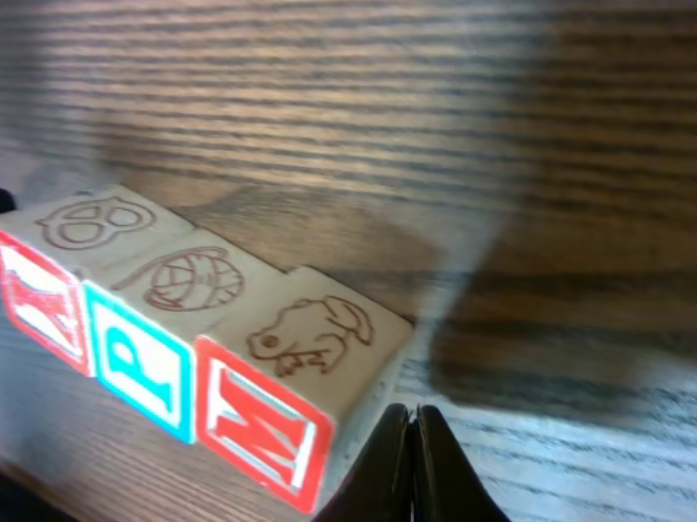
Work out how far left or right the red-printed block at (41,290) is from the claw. That's 3.1 inches left.
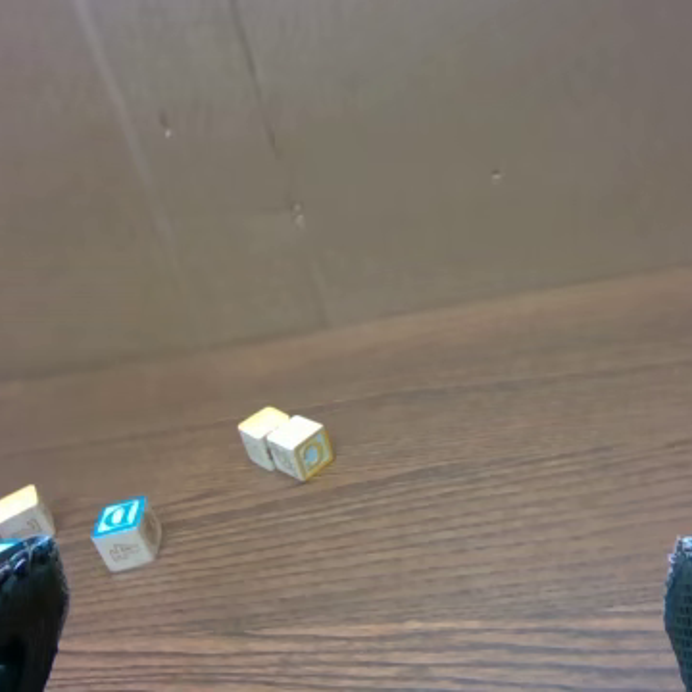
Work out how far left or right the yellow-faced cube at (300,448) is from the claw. That's 1.7 inches left.
